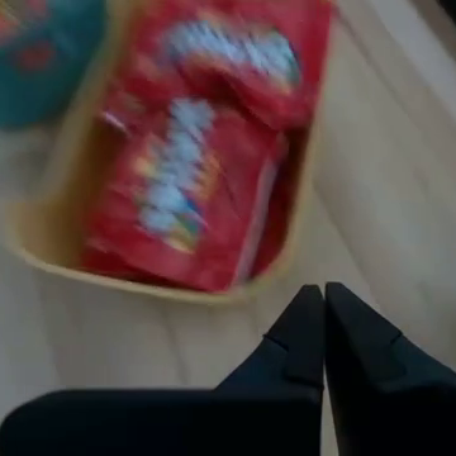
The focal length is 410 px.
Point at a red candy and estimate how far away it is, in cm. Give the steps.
Pixel: (176, 221)
Endpoints: (159, 283), (210, 104)
Span in pixels = √((210 - 159)² + (283 - 104)²) = 186 px
Real span ≈ 6.9 cm
Depth = focal length · real span / span in pixels = 410 · 6.9 / 186 = 15.2 cm
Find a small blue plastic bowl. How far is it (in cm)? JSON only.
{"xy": [13, 90], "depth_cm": 19.0}
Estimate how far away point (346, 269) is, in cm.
19.5
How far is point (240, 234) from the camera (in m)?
0.148
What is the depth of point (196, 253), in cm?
14.3
